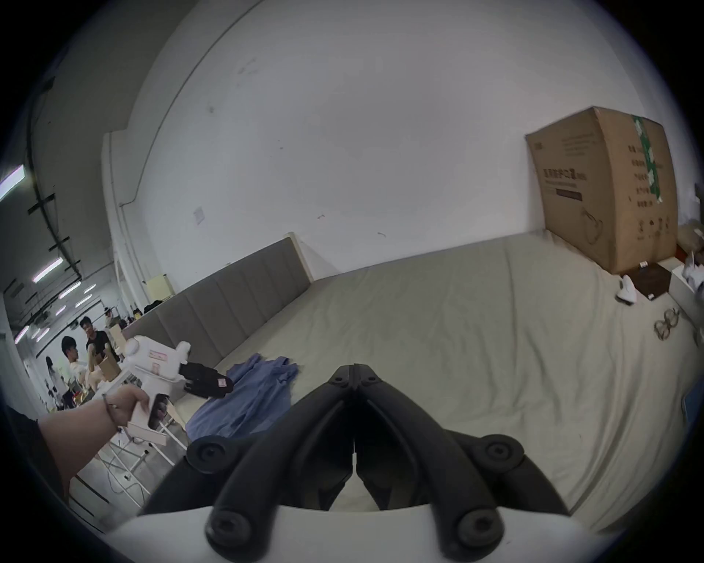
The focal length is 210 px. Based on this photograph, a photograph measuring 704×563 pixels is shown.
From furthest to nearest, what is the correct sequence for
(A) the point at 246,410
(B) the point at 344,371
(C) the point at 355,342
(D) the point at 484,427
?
(C) the point at 355,342, (A) the point at 246,410, (D) the point at 484,427, (B) the point at 344,371

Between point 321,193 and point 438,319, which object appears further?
point 321,193

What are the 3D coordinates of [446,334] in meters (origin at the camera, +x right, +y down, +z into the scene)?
(0.227, 0.128, 0.460)

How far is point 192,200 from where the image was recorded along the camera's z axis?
166.6cm

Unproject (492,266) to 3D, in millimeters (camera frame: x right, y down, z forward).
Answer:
(522, -58, 660)

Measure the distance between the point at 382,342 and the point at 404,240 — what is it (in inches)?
29.23

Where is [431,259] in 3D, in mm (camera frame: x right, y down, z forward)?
(390, -110, 964)

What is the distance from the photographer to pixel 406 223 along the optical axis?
1079mm

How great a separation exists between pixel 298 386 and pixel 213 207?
6.074 ft

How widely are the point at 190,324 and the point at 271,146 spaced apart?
1192mm

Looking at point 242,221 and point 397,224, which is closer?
point 397,224

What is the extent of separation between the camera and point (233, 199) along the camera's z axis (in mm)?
1455

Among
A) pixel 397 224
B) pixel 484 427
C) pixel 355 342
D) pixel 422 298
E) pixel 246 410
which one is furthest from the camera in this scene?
pixel 397 224

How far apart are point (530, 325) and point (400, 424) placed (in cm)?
48.3

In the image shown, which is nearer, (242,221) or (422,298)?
(422,298)

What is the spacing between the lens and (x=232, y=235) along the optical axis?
1622mm

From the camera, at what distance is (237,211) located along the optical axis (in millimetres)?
1492

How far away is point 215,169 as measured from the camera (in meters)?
1.395

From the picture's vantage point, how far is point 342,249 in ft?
4.257

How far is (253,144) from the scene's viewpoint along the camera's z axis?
118.1 centimetres

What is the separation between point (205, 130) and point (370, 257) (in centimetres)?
193.2

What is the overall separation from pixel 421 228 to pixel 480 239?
1.087 ft

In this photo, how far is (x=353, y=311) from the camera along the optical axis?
30.48 inches
